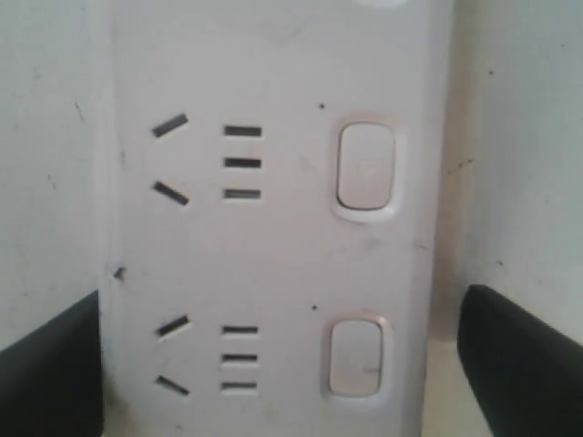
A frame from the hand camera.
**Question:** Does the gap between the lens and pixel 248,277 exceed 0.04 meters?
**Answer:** Yes.

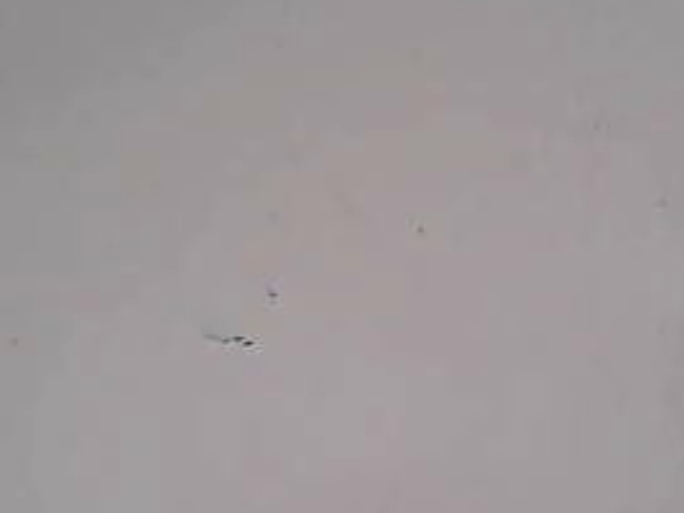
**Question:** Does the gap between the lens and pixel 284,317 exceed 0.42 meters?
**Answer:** No.

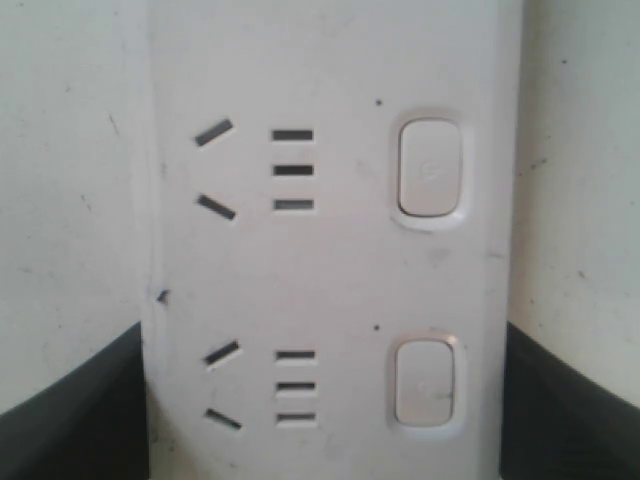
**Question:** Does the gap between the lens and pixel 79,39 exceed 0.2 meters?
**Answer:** No.

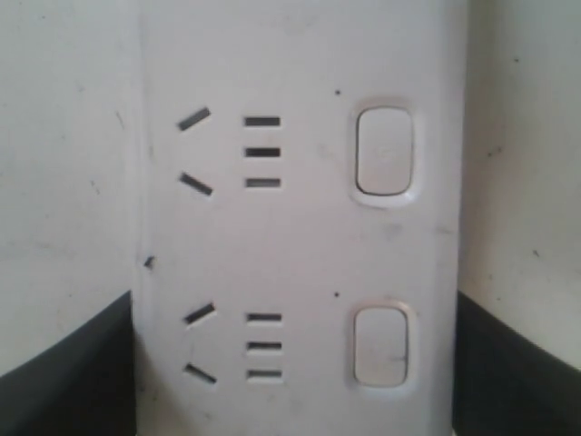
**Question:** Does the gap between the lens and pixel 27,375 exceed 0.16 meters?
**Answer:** No.

